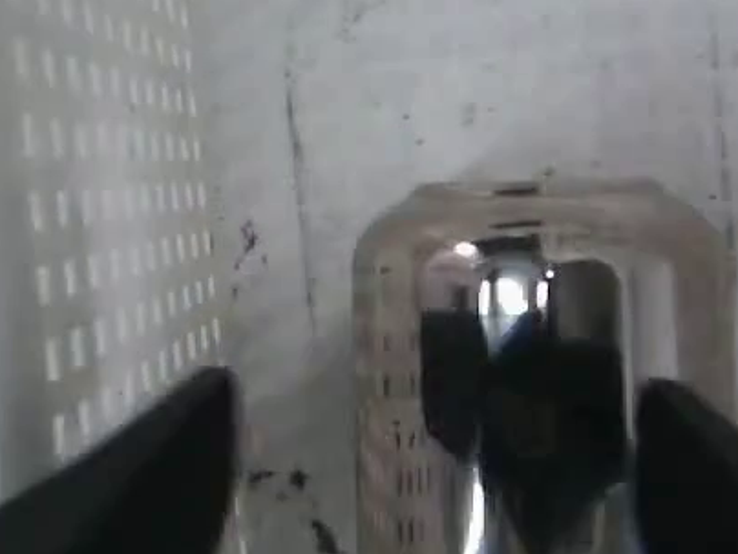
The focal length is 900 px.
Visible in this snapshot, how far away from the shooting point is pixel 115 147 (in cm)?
15.1

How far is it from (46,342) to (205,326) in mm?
66

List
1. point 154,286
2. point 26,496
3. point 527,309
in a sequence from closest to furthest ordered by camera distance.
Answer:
point 26,496 < point 527,309 < point 154,286

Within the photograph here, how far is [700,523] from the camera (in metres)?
0.098

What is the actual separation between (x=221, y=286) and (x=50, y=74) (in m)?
0.080

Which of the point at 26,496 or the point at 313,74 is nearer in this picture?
the point at 26,496

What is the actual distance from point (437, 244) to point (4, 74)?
0.060 meters

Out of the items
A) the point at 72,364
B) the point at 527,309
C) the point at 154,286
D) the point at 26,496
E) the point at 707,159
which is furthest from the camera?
the point at 707,159

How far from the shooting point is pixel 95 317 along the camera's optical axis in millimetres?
140

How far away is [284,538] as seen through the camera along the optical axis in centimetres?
20.8

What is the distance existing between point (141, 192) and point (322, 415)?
0.228 feet

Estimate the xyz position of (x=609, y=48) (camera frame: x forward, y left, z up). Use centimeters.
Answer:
(18.8, -5.1, 4.9)

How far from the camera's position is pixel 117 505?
0.084m

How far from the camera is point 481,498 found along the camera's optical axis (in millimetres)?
114

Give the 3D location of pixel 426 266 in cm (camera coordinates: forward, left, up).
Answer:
(11.7, -0.7, 0.1)

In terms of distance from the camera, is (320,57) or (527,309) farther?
(320,57)

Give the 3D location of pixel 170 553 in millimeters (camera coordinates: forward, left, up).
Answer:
(99, 21, -29)

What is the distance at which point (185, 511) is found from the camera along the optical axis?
103mm

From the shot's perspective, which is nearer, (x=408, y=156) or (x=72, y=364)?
(x=72, y=364)

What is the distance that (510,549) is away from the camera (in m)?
0.114

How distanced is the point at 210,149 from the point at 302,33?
0.105 feet

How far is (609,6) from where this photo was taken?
187 millimetres
